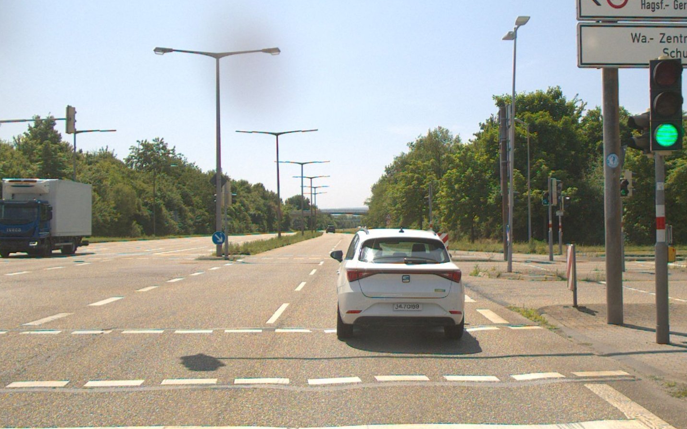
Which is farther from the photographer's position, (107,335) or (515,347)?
(107,335)

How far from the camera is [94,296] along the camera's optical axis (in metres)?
16.8

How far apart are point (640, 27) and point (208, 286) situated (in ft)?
38.9

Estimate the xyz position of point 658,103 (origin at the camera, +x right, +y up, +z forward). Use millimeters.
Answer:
(3992, 1341, 9632)

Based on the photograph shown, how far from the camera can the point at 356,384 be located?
7599 millimetres

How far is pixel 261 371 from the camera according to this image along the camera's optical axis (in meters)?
8.15

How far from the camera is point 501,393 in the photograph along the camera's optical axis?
705cm

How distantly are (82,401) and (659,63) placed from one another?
7.59m

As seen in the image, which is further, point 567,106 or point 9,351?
point 567,106

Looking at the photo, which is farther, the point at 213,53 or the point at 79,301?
the point at 213,53

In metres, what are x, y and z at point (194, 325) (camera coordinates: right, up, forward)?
(-2.24, -1.59, 11.81)

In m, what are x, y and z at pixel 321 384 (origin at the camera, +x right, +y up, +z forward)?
(-0.20, -1.54, 7.40)

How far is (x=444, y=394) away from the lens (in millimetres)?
6990

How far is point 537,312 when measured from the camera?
12.9 m

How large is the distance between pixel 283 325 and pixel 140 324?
2.17 metres

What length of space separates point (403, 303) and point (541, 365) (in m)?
1.90

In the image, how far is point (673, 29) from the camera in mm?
11726

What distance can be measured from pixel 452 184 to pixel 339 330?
4937 cm

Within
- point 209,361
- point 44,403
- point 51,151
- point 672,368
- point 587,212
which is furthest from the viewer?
point 51,151

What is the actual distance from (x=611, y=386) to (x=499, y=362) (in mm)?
1637

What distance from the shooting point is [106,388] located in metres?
7.33

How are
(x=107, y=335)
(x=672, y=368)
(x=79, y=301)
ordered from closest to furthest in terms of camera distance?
(x=672, y=368) → (x=107, y=335) → (x=79, y=301)

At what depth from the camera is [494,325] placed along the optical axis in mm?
11684
